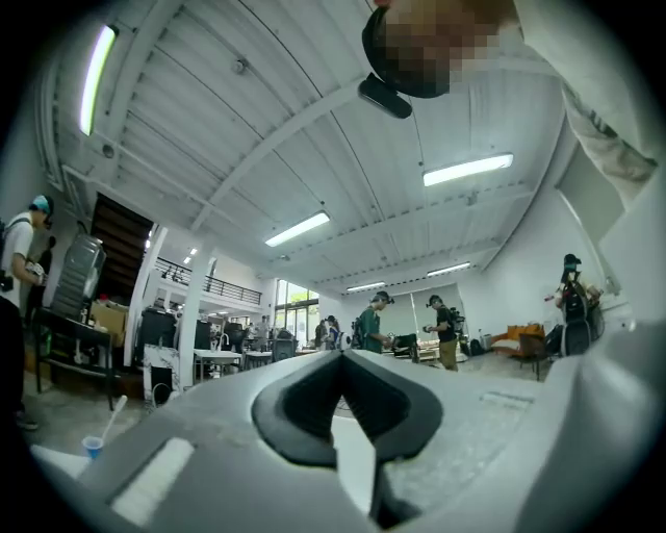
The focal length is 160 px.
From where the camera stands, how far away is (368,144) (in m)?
1.34

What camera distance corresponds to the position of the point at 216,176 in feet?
4.86

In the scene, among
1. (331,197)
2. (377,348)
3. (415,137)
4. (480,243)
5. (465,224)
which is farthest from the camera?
(480,243)

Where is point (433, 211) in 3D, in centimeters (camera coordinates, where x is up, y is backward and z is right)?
(88.6, -205.9, 143.8)

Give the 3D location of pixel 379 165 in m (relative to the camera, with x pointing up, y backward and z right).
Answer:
(1.211, -1.561, 0.477)

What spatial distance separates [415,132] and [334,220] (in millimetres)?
1607

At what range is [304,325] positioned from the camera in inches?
204.55

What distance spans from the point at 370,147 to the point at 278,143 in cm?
92.6

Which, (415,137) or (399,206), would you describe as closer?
(415,137)

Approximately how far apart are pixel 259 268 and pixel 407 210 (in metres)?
3.13

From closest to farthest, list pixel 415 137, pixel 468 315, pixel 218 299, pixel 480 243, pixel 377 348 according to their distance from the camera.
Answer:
1. pixel 415 137
2. pixel 377 348
3. pixel 480 243
4. pixel 468 315
5. pixel 218 299

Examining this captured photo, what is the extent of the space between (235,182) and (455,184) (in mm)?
2794

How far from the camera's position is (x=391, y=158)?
1.48 metres

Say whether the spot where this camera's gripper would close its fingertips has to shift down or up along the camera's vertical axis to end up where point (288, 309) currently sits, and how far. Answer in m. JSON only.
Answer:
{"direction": "down", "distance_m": 1.373}

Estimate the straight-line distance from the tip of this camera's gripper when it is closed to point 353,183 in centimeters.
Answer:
205.4

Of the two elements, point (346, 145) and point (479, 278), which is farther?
point (479, 278)

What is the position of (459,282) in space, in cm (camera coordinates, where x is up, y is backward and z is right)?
(-38.1, -425.8, 388.5)

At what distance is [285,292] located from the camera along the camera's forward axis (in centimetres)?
559.6

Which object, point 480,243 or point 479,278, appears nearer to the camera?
point 480,243

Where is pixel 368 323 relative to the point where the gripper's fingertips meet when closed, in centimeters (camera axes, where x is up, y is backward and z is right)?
(-57.9, -169.8, 36.8)

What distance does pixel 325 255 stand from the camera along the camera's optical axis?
3434 mm

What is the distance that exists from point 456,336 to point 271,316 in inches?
208.35

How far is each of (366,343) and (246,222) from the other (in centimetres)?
254.6

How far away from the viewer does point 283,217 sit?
2288 millimetres

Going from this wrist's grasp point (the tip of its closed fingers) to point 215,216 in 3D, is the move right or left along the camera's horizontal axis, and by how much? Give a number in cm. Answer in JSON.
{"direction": "left", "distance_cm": 196.7}

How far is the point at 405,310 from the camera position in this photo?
16.515 feet

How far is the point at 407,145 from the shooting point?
1.32 metres
